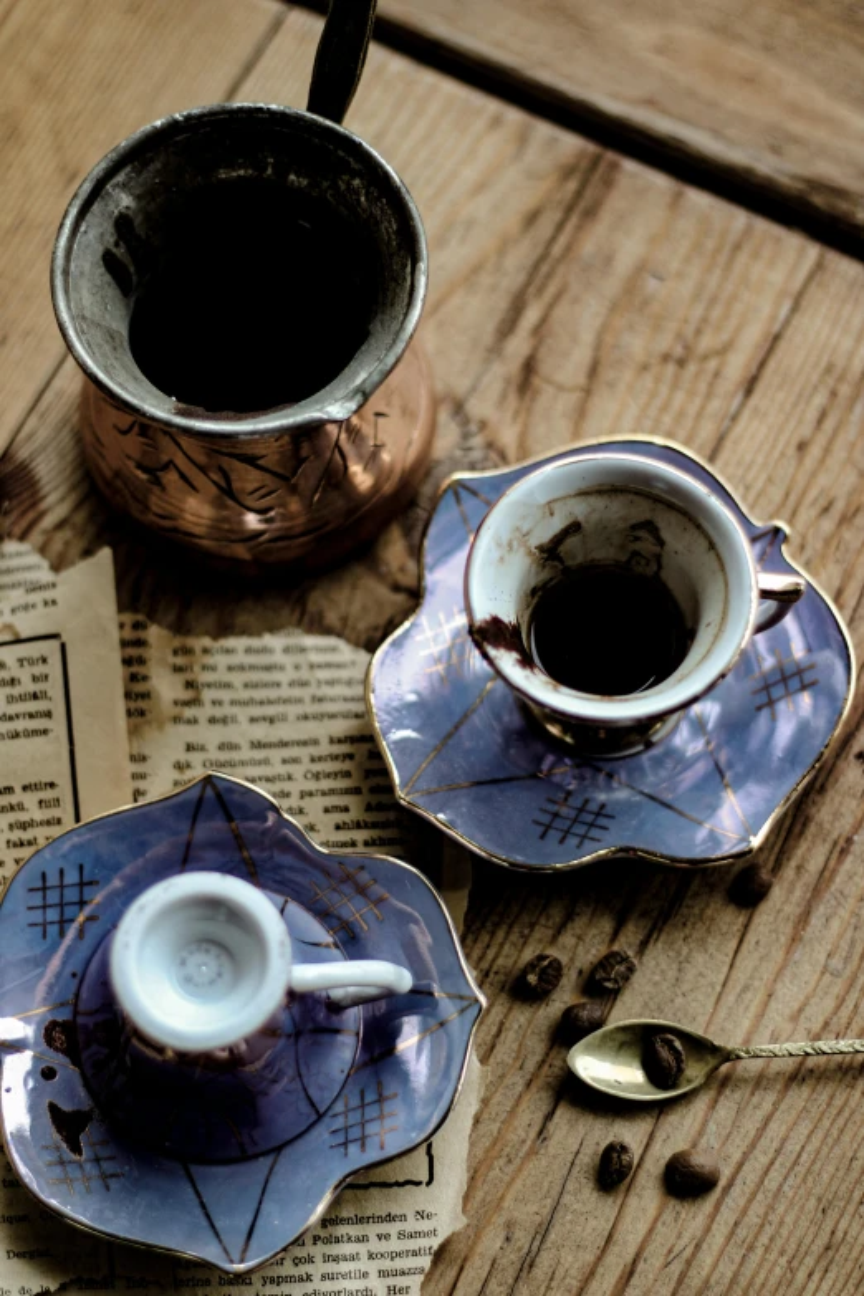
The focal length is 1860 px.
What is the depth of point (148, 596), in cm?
47.2
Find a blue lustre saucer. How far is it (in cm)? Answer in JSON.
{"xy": [619, 795], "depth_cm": 44.2}
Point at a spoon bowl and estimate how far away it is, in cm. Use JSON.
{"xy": [626, 1055], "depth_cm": 45.0}
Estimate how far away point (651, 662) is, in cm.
43.1
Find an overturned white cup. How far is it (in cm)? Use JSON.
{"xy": [222, 964], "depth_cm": 40.5}
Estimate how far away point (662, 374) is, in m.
0.482
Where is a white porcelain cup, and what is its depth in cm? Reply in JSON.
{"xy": [634, 542], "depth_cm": 42.4}
